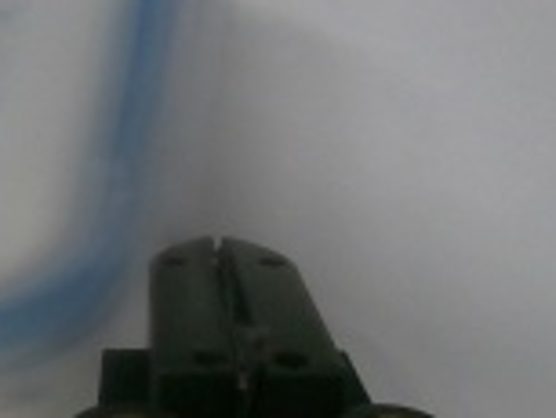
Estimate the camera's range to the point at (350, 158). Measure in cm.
Roughly 14.8 cm.
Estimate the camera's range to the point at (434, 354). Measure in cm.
Roughly 13.0 cm.
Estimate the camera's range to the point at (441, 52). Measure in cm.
Roughly 16.3 cm.
